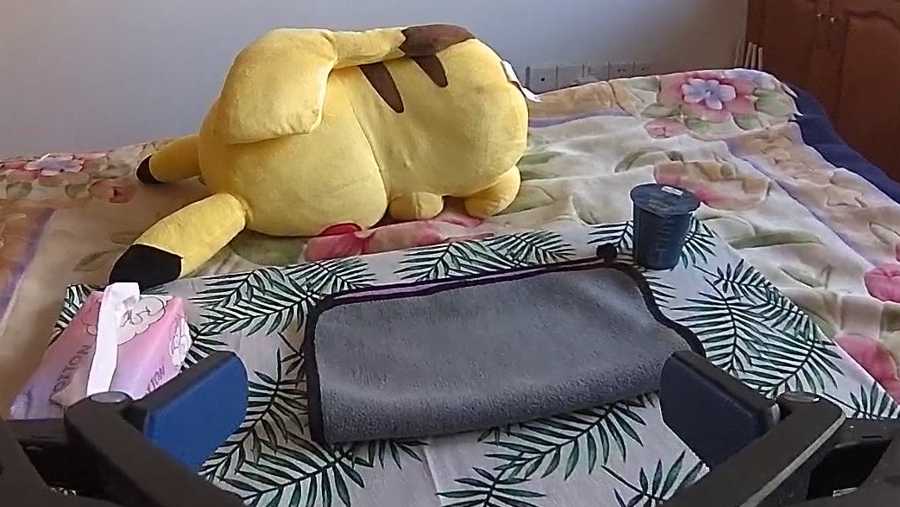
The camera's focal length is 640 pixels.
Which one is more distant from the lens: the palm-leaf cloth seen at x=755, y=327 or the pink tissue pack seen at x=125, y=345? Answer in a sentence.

Given the palm-leaf cloth seen at x=755, y=327 and the pink tissue pack seen at x=125, y=345, the farther one from the lens is the palm-leaf cloth.

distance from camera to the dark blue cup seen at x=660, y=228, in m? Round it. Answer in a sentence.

The range from the camera to the dark blue cup seen at x=660, y=228 is 0.57 m.

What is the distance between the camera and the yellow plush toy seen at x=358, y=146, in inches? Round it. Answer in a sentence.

The range from the camera to the yellow plush toy seen at x=358, y=146 is 26 in.

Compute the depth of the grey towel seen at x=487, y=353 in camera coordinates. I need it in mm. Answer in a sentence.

Along the camera's viewing axis, the grey towel seen at x=487, y=353 is 469 mm out.

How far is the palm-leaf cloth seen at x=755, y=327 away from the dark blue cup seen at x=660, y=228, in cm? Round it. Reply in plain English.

Straight-line distance, the palm-leaf cloth seen at x=755, y=327 to the dark blue cup seen at x=660, y=228: 13 cm.

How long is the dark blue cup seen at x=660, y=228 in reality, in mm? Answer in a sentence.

From one end to the other, the dark blue cup seen at x=660, y=228 is roughly 79 mm.

